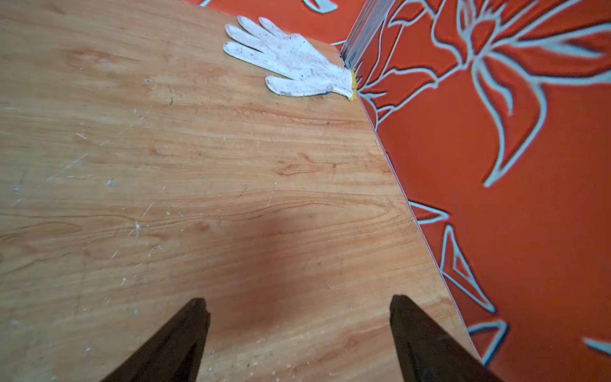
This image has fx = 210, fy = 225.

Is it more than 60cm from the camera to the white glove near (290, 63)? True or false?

False.

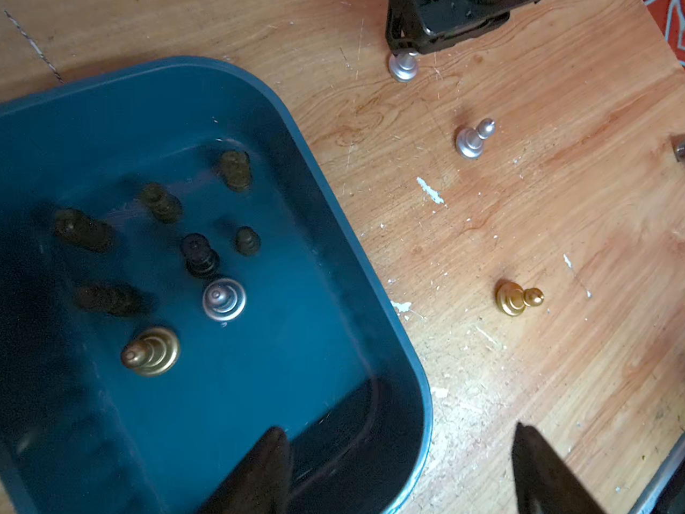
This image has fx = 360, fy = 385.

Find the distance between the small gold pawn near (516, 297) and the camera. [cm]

~26.6cm.

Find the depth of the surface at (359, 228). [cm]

~26.7cm.

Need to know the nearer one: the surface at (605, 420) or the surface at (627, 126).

The surface at (605, 420).

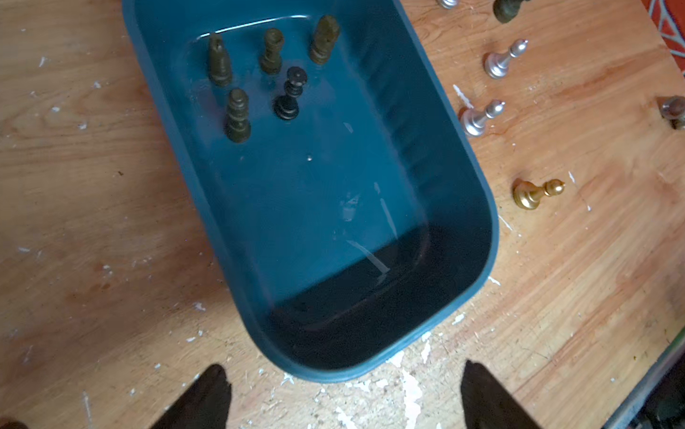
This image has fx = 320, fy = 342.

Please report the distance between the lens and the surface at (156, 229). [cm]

~20.1cm.

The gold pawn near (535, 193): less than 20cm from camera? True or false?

False.

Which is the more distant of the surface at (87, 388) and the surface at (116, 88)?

The surface at (116, 88).

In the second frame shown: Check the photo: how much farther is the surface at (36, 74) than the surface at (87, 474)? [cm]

~5.1cm.

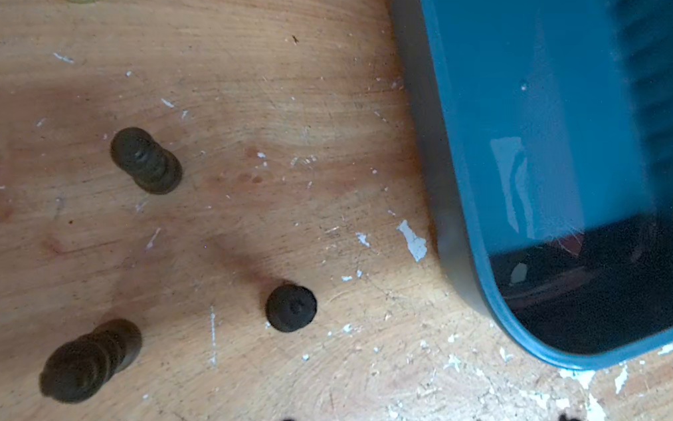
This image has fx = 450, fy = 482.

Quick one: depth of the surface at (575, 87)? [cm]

~23.2cm.

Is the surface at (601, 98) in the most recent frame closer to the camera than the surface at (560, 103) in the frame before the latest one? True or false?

True.

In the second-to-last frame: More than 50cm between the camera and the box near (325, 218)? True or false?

False.

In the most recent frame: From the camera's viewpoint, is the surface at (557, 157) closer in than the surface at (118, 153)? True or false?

False.

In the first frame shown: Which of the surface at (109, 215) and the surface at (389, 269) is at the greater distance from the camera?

The surface at (389, 269).

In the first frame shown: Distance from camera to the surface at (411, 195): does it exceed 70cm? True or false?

False.

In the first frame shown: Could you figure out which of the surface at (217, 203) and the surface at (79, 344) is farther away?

The surface at (217, 203).

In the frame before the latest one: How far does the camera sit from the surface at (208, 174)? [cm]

~21.3cm.

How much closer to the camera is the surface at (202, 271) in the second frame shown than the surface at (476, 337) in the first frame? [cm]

4.7cm.

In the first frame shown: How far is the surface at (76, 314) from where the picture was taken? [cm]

~13.4cm.

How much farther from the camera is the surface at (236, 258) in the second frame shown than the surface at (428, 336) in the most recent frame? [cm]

3.7cm.

